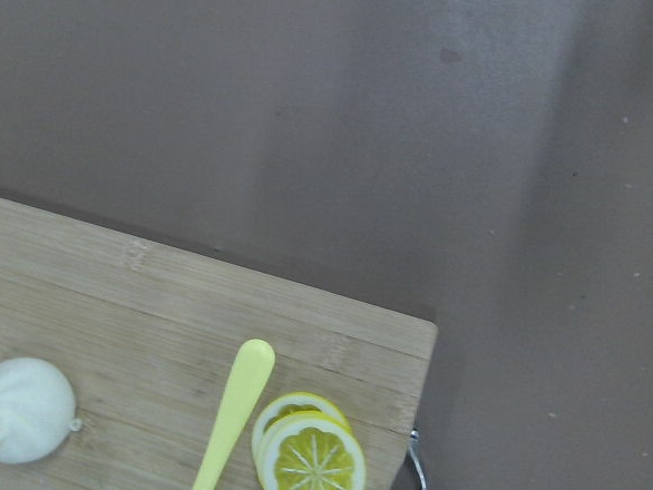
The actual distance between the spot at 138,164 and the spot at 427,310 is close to 20.7 cm.
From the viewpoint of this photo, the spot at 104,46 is 34.0 cm away.
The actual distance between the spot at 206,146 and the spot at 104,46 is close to 9.9 cm.
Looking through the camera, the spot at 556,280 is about 30.8 cm away.
